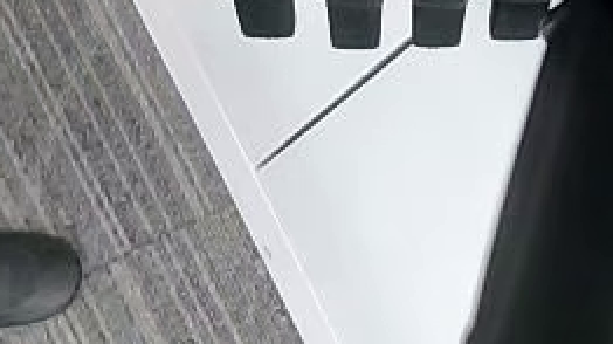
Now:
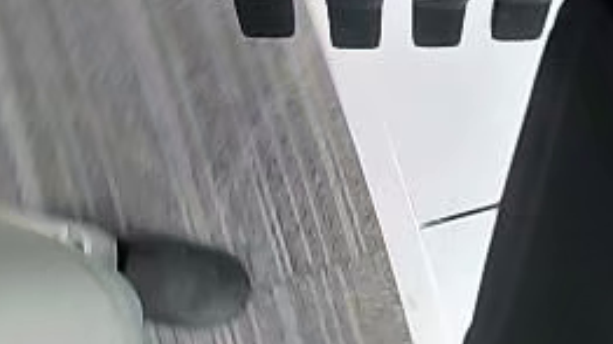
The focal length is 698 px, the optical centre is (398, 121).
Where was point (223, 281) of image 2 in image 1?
[45, 265]
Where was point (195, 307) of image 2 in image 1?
[17, 301]
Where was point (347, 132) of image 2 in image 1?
[172, 83]
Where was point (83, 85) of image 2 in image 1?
out of view
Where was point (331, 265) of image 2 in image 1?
[173, 230]
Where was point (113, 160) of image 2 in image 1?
out of view
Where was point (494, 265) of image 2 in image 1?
on the gripper
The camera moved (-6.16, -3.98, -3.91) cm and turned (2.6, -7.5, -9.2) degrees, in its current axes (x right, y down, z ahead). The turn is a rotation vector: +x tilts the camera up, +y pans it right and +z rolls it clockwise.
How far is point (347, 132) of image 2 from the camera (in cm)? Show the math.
Match in image 1: (172, 83)
Lens distortion: small
Corrected for the turn = (172, 83) rotated by (-2.6, 7.5, 9.2) degrees = (276, 88)
Shift in x = 276 - 347 = -71 px
Pixels from centre = 276 - 398 = -122 px
Depth = (focal length × move right - pixels from centre × move ahead) / shift = (698 × (-6.16) - (-122) × (-3.91)) / (-71) = (-4299.68 - 477.02) / (-71) = -4776.7 / (-71) = 67.3 cm
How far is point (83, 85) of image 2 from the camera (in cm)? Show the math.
Match in image 1: out of view, so can't triangulate
Depth ≈ 60.1 cm
